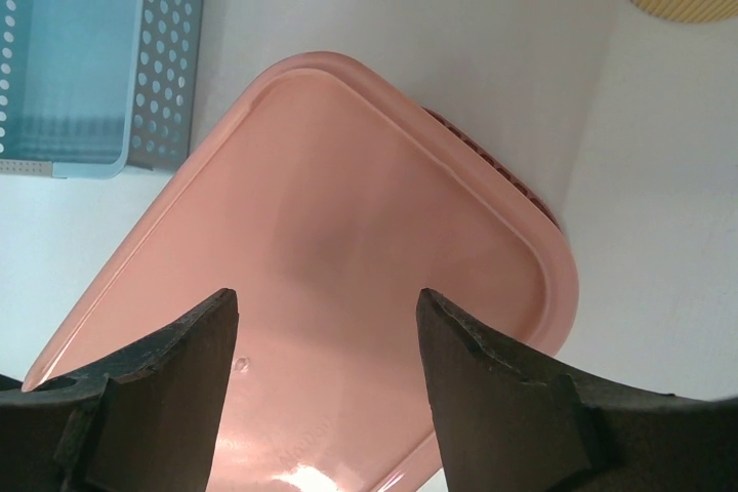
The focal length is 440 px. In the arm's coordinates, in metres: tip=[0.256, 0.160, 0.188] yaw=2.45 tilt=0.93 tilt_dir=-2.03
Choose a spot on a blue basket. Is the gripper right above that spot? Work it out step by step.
Blue basket: pixel (82, 112)
Going straight down, the gripper lands at: (342, 290)
Offset right in the image ≈ -0.298 m
Offset up in the image ≈ 0.142 m
Image right, in the arm's axes = (cos(yaw), sin(yaw)) = (cos(2.45), sin(2.45)) = (-0.770, 0.638)
Image up, in the arm's axes = (-sin(yaw), cos(yaw)) = (-0.638, -0.770)
Move = offset right · image right + offset up · image up = -0.298 · (-0.770, 0.638) + 0.142 · (-0.638, -0.770) = (0.139, -0.299) m
Target = tip + move = (0.256, 0.160) + (0.139, -0.299) = (0.395, -0.139) m
Length of the move = √(0.139² + (-0.299)²) = 0.330 m
Lined up (within 0.02 m)? 0.330 ≥ 0.02, so no
